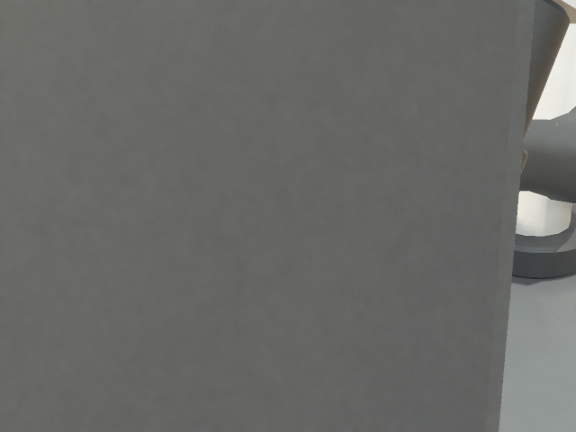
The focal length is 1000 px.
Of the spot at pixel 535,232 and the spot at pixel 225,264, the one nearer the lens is the spot at pixel 225,264.
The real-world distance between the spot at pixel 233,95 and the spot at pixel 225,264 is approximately 81 mm.
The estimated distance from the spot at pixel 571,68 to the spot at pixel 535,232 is 164 mm.
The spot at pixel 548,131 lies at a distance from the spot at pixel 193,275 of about 566 mm.
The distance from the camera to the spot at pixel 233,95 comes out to 407 mm.
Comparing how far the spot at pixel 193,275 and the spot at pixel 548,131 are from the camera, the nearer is the spot at pixel 193,275.
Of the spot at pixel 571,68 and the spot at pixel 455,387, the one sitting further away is the spot at pixel 571,68.
